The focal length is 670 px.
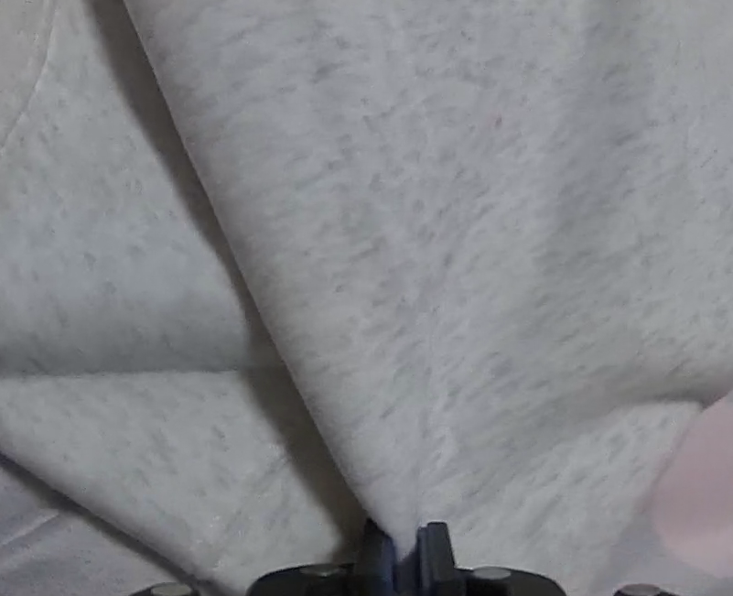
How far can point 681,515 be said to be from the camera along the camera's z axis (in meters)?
0.215

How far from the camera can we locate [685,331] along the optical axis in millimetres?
187

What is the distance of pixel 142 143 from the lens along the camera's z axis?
0.170 m

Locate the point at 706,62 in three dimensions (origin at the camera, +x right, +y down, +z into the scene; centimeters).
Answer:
(15.0, -11.1, 26.9)

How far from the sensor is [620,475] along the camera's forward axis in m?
0.184

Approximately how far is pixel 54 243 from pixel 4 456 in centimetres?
5.6

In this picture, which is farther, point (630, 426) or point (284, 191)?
point (630, 426)

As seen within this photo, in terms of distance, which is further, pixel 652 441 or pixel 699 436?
pixel 699 436

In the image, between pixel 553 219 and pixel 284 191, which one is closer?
pixel 284 191

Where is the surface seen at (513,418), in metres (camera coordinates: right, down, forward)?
(0.039, 0.032, 0.176)

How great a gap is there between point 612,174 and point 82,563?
0.183m

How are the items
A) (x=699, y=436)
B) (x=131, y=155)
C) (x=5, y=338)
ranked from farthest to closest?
(x=699, y=436), (x=131, y=155), (x=5, y=338)

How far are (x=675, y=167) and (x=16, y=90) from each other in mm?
193

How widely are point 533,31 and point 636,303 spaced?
0.292 feet

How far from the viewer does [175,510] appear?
15.7 centimetres

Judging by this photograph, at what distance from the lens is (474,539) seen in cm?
15.4

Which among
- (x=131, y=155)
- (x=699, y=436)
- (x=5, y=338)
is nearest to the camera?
(x=5, y=338)

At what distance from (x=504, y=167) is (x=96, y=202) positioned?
110 mm

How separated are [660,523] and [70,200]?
210 mm

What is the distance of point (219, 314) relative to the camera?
164mm

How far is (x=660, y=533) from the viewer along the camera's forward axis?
0.211 m

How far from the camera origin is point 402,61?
0.582ft

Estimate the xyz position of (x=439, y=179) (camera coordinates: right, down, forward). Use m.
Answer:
(0.019, -0.032, 0.179)
